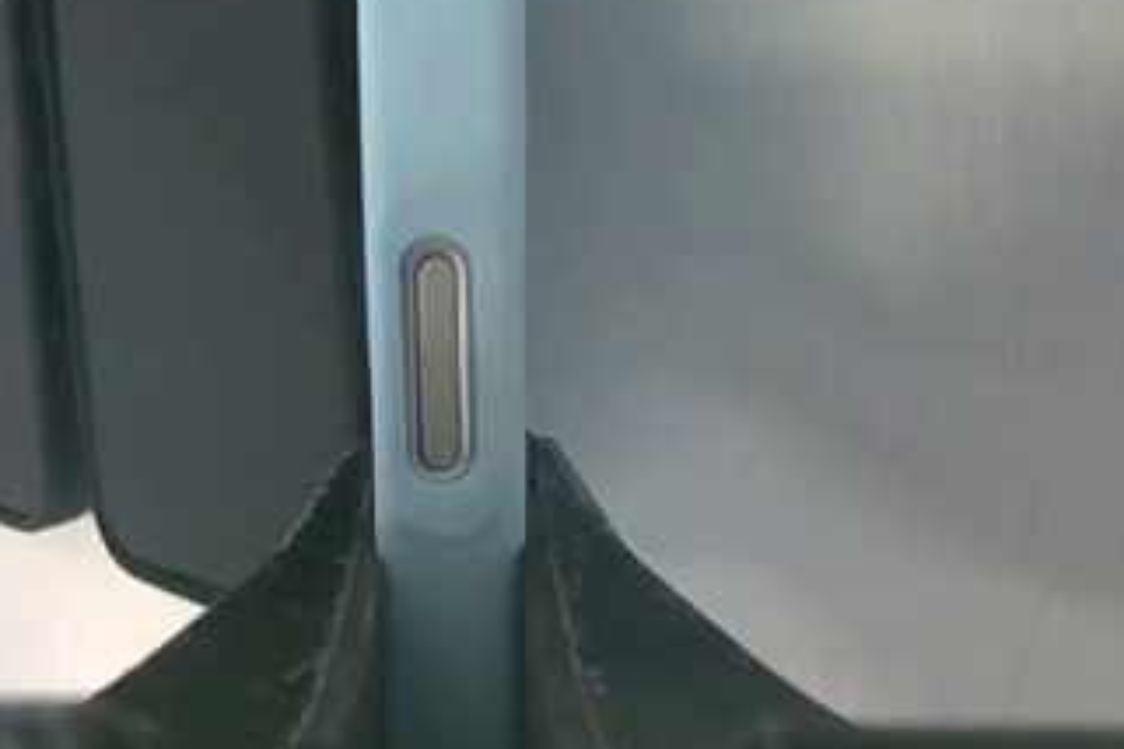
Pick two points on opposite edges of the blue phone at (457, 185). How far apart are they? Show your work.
True span ≈ 1.2 cm
Edge pixels: (365, 185), (523, 185)
Span in the image = 523 - 365 = 158 px
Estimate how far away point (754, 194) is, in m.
0.150
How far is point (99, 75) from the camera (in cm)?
22.0
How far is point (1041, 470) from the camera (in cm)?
13.2
